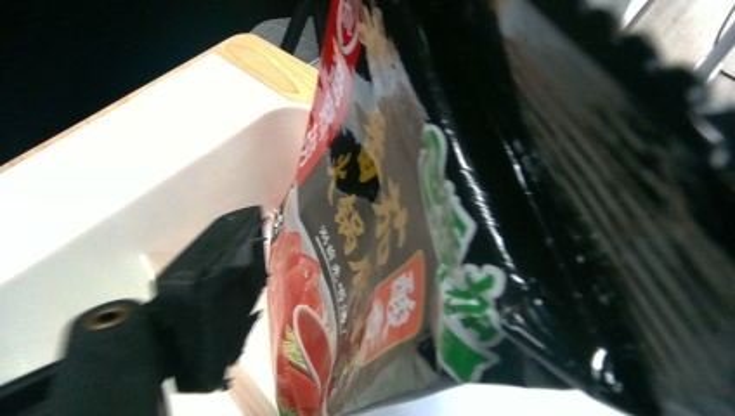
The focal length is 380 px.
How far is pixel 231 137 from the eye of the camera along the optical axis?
8.08 inches

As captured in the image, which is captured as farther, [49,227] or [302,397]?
[49,227]

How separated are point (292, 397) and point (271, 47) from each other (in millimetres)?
379

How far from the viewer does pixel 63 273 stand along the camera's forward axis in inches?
6.99

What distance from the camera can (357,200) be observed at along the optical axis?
0.359ft

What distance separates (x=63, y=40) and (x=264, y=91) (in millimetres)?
550

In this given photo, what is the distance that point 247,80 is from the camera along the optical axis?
38.7 centimetres

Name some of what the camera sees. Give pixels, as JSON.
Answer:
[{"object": "packet", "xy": [373, 260]}]

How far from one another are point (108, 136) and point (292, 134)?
0.23 metres

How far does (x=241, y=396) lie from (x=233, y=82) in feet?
0.99

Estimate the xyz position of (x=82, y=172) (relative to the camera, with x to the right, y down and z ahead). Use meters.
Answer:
(-0.248, -0.031, 0.326)

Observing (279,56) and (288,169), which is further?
(279,56)

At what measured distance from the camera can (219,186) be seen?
217 millimetres

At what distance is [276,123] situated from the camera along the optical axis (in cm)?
22.0

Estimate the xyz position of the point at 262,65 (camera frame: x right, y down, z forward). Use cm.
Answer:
(-11.3, -15.4, 40.7)

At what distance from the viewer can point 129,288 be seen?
0.687 feet

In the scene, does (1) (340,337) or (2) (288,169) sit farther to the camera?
(2) (288,169)

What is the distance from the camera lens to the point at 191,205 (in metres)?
0.21
